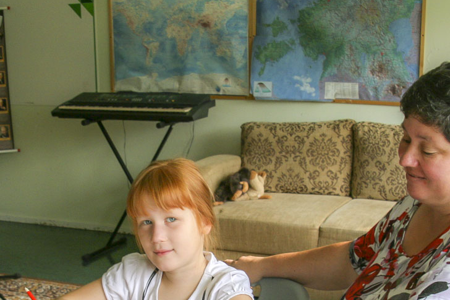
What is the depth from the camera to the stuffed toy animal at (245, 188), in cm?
372.3
